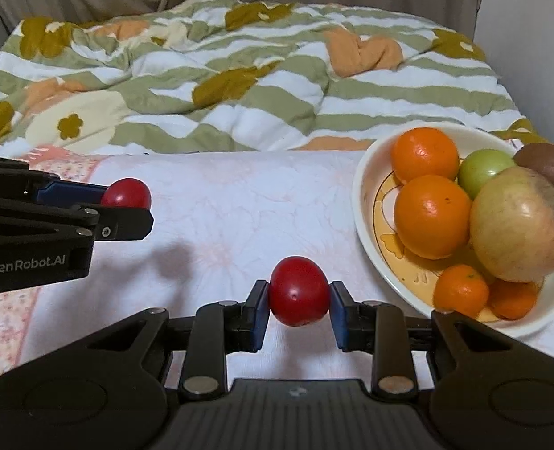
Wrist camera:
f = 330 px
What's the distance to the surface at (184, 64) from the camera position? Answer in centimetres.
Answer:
Around 73.3 centimetres.
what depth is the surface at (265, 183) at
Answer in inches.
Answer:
The surface at (265, 183) sits about 11.1 inches away.
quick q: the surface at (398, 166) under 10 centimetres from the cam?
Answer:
No
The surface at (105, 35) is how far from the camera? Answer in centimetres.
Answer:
The camera is 81.5 centimetres from the surface at (105, 35).
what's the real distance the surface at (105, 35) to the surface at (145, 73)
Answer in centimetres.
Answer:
Around 28.0 centimetres, point to point.
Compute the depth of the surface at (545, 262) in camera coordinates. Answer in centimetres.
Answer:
It's 13.7 centimetres away.
